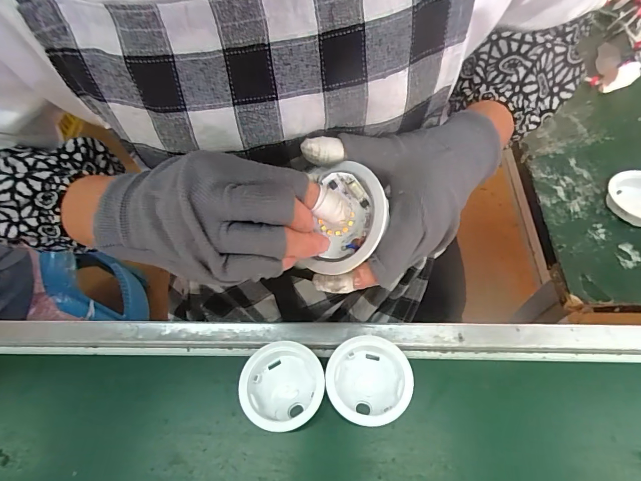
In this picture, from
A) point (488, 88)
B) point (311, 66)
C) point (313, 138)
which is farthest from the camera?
point (488, 88)

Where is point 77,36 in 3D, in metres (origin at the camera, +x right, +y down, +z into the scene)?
(-0.129, -0.108, 0.197)

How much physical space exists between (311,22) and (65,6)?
123mm

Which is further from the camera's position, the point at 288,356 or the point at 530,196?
the point at 530,196

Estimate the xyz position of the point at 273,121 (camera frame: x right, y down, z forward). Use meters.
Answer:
(-0.028, -0.072, 0.224)

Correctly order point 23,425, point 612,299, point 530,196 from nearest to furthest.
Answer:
point 23,425
point 612,299
point 530,196

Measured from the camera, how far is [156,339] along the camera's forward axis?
364mm

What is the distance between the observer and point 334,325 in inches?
14.34

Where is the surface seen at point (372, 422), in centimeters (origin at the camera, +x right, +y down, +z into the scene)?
(4.3, 15.0, 30.6)

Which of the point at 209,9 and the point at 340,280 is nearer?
the point at 209,9

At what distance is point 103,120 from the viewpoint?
0.251 metres

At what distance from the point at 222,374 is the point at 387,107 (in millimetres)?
280

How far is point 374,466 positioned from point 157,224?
255mm

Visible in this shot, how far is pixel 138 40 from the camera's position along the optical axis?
0.641 feet

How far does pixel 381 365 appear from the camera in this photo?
13.50 inches

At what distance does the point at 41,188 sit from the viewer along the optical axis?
24.7 cm

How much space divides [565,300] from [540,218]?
0.352 feet

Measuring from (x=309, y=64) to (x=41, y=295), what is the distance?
2.688 feet

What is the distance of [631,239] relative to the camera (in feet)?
1.388

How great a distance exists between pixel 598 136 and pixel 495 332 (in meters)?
0.345

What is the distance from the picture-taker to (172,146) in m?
0.237

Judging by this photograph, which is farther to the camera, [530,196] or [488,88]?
[530,196]

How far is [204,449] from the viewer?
32.0cm
